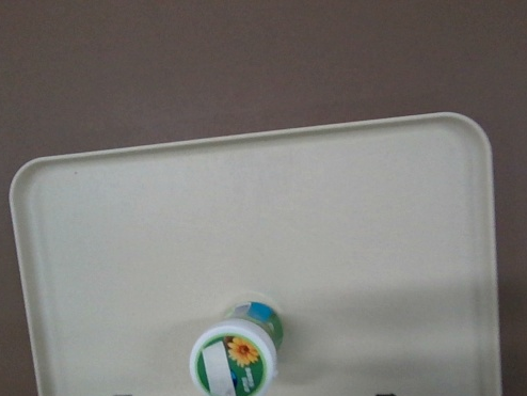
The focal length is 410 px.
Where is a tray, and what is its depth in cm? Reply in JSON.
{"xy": [384, 224], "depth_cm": 32.2}
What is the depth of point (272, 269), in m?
0.33
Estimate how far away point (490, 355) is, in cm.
32.4
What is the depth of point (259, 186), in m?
0.33
